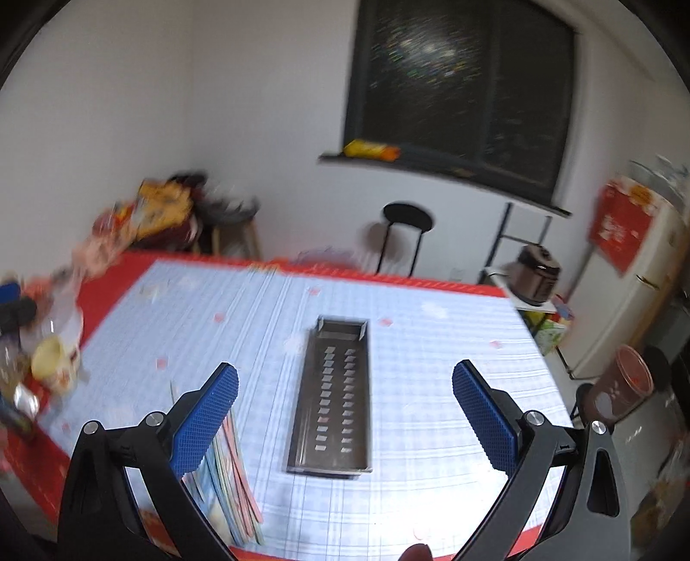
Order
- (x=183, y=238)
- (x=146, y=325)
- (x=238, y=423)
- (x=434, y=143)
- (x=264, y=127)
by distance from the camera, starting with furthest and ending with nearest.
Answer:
1. (x=434, y=143)
2. (x=264, y=127)
3. (x=183, y=238)
4. (x=146, y=325)
5. (x=238, y=423)

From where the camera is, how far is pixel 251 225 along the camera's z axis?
129.1 cm

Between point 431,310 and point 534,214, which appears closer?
point 431,310

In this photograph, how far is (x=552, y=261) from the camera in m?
1.078

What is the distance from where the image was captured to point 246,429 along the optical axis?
0.337 m

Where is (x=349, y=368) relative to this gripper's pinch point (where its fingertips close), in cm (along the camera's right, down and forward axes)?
(0.9, 10.7, 32.7)

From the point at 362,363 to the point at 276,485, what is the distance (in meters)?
0.260

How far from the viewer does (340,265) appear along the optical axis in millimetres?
1402

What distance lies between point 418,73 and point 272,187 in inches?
38.56

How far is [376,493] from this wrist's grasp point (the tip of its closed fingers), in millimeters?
288

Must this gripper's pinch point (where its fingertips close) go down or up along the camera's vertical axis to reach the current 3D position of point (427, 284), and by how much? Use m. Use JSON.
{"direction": "up", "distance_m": 0.044}

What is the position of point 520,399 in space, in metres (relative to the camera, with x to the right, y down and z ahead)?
(0.349, 0.221, 0.401)

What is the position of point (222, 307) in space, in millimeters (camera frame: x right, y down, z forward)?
(-268, 45, 545)

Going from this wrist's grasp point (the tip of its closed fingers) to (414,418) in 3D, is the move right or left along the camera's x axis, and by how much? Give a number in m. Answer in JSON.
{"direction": "right", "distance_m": 0.113}

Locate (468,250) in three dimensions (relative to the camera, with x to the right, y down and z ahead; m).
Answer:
(0.743, -0.218, 1.441)

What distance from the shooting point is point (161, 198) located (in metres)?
0.885

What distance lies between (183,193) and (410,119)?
3.788 ft

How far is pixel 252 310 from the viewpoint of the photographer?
553mm

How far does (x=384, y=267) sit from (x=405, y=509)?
4.359ft

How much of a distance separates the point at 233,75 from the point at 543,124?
1767 mm

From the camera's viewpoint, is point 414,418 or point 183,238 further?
point 183,238

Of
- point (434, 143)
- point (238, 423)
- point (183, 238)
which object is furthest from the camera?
point (434, 143)

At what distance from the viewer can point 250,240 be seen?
4.423ft

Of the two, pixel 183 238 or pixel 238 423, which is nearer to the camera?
pixel 238 423

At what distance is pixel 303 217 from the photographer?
4.493 feet

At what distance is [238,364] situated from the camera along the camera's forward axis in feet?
1.423

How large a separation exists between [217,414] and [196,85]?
155.2 cm
